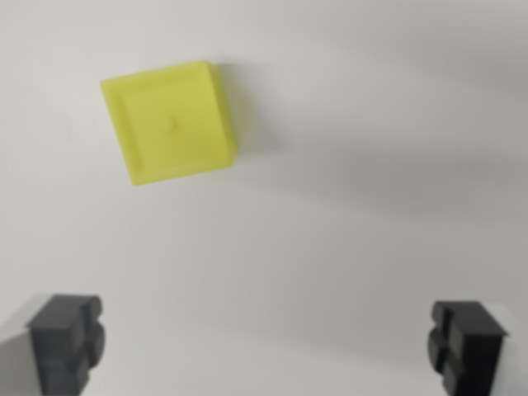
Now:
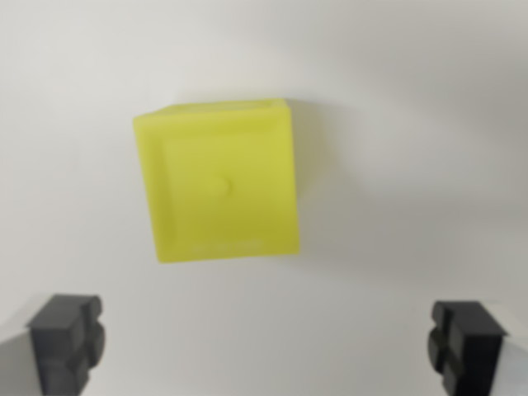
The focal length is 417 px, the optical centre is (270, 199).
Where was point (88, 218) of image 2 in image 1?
[84, 175]
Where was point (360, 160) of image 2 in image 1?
[280, 105]
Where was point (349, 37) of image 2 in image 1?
[256, 13]
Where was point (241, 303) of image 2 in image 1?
[209, 229]
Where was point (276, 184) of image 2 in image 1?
[206, 117]
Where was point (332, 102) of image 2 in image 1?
[251, 63]
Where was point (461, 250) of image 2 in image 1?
[369, 165]
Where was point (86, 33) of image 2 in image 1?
[64, 35]
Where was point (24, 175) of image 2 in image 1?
[32, 148]
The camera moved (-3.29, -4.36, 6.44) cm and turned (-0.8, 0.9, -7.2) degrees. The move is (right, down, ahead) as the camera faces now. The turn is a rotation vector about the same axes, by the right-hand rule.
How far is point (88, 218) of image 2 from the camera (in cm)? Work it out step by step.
Match in image 1: (84, 175)
Lens distortion: small
With the camera's turn undone = (84, 175) rotated by (0.8, -0.9, 7.2) degrees = (81, 145)
Disparity in y = 145 − 218 = -73 px
Pixels from centre = 145 − 199 = -54 px
Depth = (focal length × move down − pixels from centre × move ahead) / disparity = (417 × (-4.36) − (-54) × 6.44) / (-73) = (-1818.12 − (-347.76)) / (-73) = -1470.36 / (-73) = 20.1 cm
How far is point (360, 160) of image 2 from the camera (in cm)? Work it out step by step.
Match in image 1: (280, 105)
Lens distortion: small
With the camera's turn undone = (280, 105) rotated by (0.8, -0.9, 7.2) degrees = (286, 101)
Disparity in x = 286 − 360 = -74 px
Pixels from centre = 286 − 270 = 16 px
Depth = (focal length × move right − pixels from centre × move ahead) / disparity = (417 × (-3.29) − 16 × 6.44) / (-74) = (-1371.93 − 103.04) / (-74) = -1474.97 / (-74) = 19.9 cm
